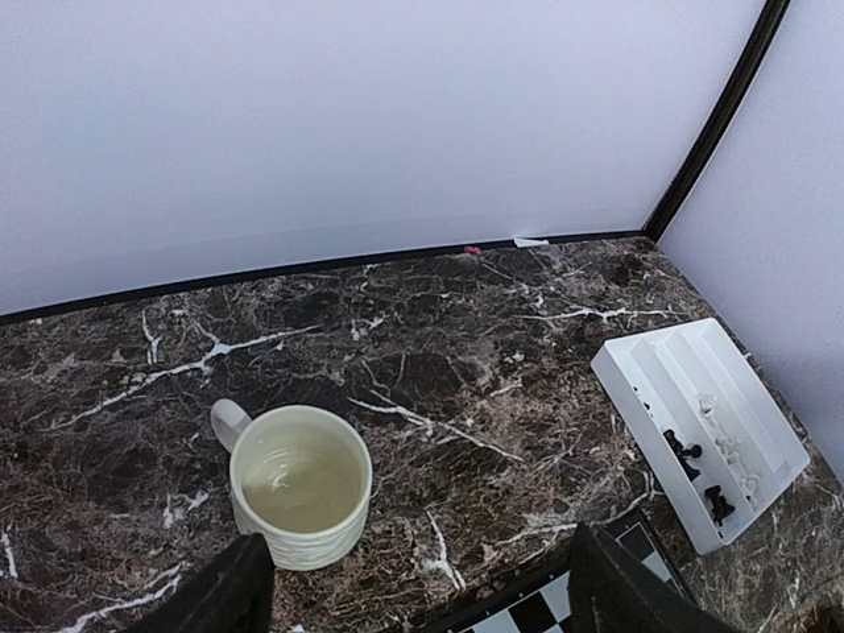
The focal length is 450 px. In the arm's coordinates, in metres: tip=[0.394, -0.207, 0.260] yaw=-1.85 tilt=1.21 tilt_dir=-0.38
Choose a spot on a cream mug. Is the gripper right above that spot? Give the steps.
Cream mug: pixel (300, 467)
Spot straight below the gripper: below the picture
Gap right in the picture ≈ -0.038 m
Gap up in the picture ≈ 0.121 m
Picture right, in the arm's axes = (cos(yaw), sin(yaw)) = (cos(-1.85), sin(-1.85)) = (-0.276, -0.961)
Picture up, in the arm's axes = (-sin(yaw), cos(yaw)) = (0.961, -0.276)
Move = gap right × picture right + gap up × picture up = -0.038 × (-0.276, -0.961) + 0.121 × (0.961, -0.276) = (0.127, 0.003) m
Goal = tip + move = (0.394, -0.207) + (0.127, 0.003) = (0.521, -0.204) m
Distance to move = √(0.127² + 0.003²) = 0.127 m
Lined up (within 0.02 m)? 0.127 ≥ 0.02, so no
